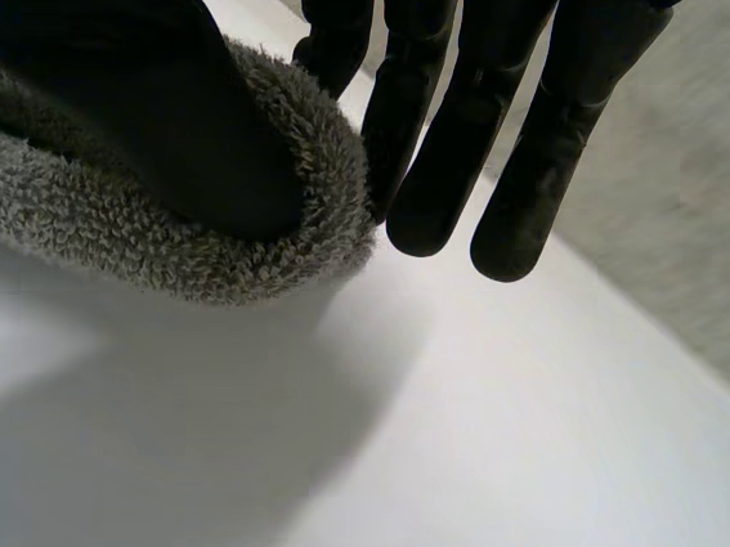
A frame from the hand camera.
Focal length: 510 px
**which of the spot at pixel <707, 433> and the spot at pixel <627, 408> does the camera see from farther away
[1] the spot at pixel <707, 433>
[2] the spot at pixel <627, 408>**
[1] the spot at pixel <707, 433>

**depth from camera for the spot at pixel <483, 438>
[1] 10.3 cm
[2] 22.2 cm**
[2] 22.2 cm

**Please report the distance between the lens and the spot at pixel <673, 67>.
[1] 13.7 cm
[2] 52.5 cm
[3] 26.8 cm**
[2] 52.5 cm

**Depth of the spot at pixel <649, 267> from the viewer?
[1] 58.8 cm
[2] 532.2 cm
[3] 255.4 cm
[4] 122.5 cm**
[1] 58.8 cm

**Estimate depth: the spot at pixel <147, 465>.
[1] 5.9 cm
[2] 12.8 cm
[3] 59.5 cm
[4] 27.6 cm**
[2] 12.8 cm

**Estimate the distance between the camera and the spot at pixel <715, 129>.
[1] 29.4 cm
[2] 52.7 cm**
[2] 52.7 cm

